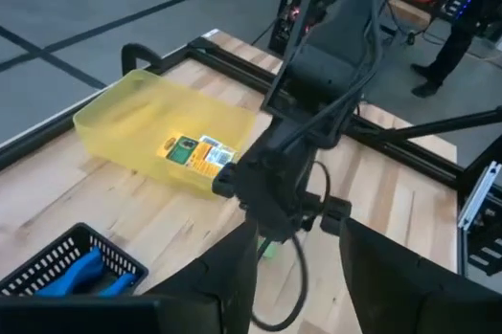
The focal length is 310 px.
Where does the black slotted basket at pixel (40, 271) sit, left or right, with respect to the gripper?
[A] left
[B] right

A

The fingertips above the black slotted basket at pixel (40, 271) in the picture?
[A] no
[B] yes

B

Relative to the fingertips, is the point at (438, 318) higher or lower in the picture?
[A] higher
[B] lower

B

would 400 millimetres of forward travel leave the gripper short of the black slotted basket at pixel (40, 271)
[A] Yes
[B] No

B

